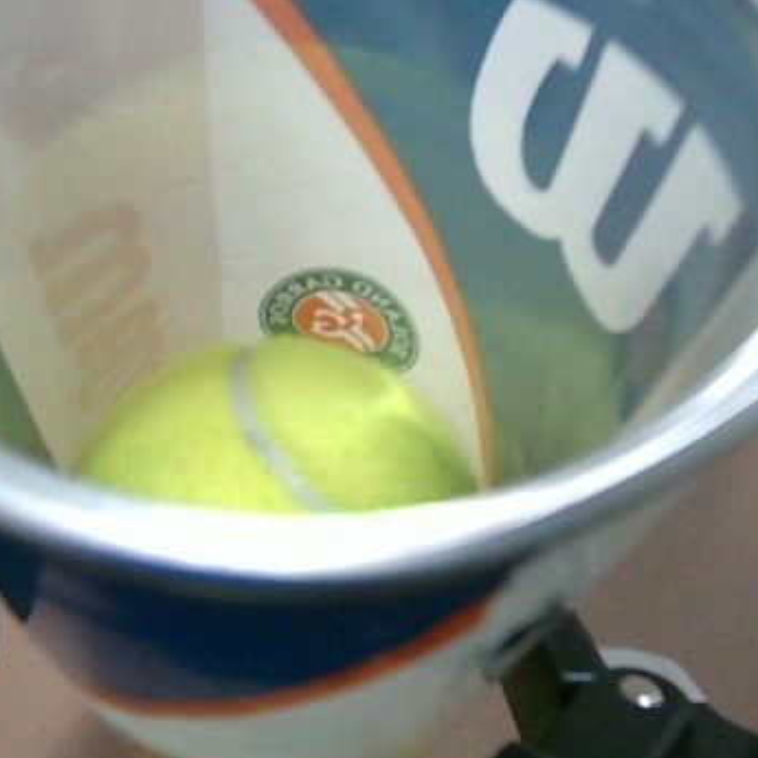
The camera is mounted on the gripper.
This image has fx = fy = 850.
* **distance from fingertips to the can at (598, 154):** 10.4 cm.
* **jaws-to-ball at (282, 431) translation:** Right 0.7 cm, up 2.6 cm and forward 2.4 cm.
